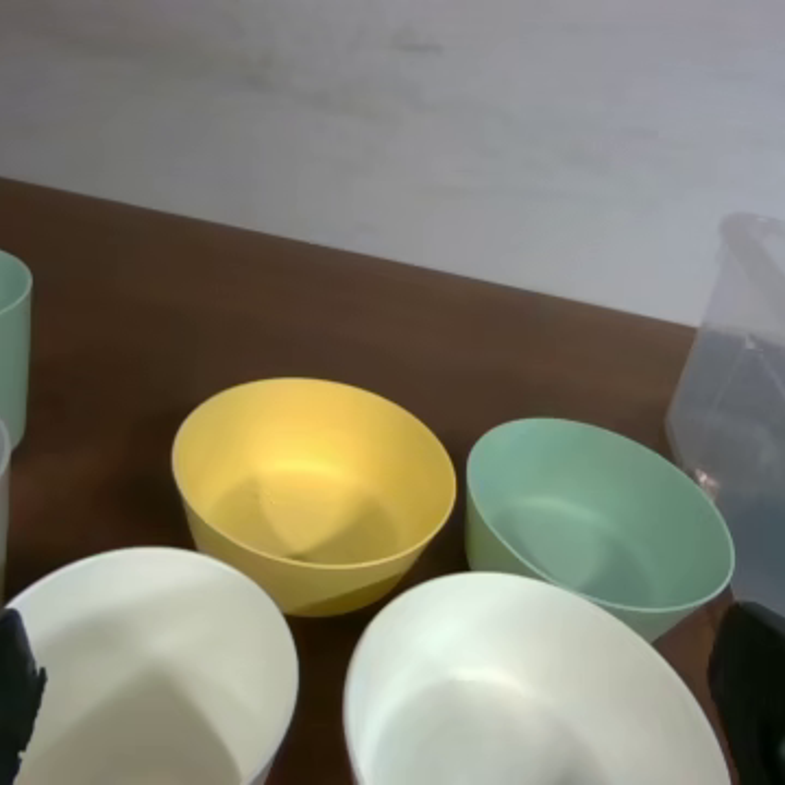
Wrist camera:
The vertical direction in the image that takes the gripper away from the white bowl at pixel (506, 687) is up.
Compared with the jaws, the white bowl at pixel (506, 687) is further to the right in the image.
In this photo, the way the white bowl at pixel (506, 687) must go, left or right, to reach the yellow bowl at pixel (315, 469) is left.
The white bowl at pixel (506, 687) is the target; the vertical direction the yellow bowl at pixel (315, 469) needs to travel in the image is down.
